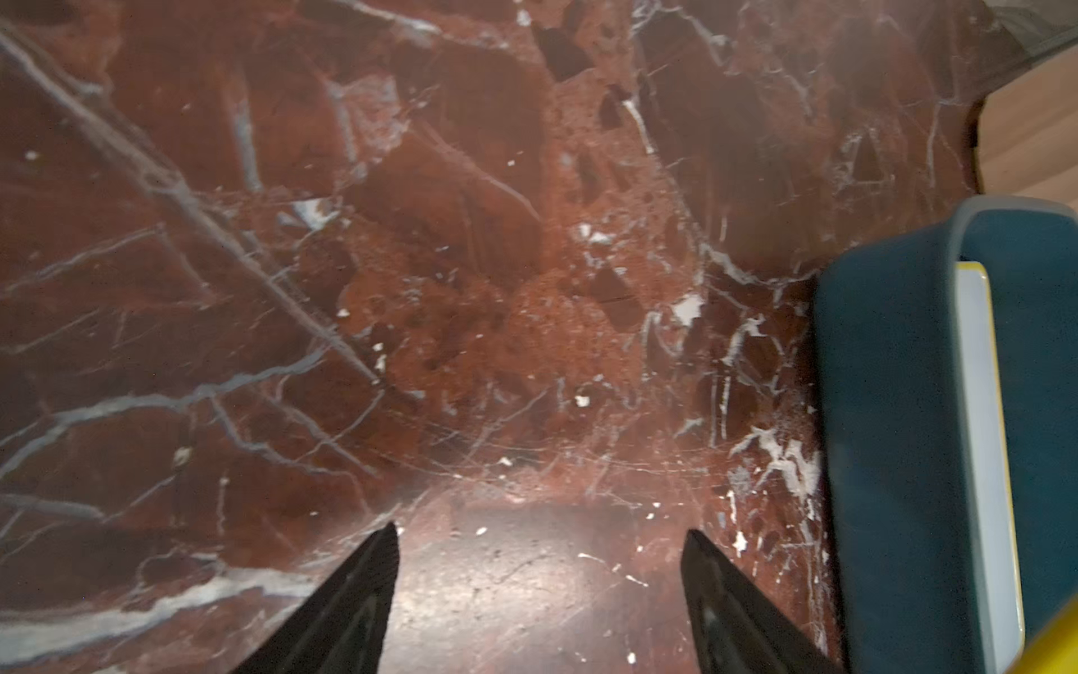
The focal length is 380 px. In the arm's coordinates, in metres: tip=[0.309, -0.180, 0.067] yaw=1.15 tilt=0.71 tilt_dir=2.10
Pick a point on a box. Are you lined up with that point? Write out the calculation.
Box: pixel (886, 409)
Going straight down, the gripper lands at: (471, 487)
Gap right in the image ~ 0.209 m
Gap up in the image ~ 0.022 m
Image right, in the arm's axes = (cos(yaw), sin(yaw)) = (cos(1.15), sin(1.15)) = (0.408, 0.913)
Image up, in the arm's axes = (-sin(yaw), cos(yaw)) = (-0.913, 0.408)
Move = gap right * image right + gap up * image up = 0.209 * (0.408, 0.913) + 0.022 * (-0.913, 0.408) = (0.065, 0.200) m
New position = tip + move = (0.309, -0.180) + (0.065, 0.200) = (0.374, 0.020) m
Distance to move = sqrt(0.065**2 + 0.200**2) = 0.210 m
Lined up (within 0.02 m)? 0.210 >= 0.02, so no
